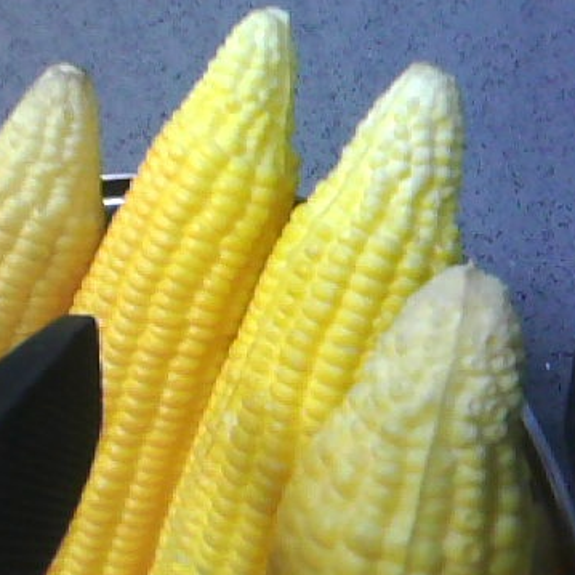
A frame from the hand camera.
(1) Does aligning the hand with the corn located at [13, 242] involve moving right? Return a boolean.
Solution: false
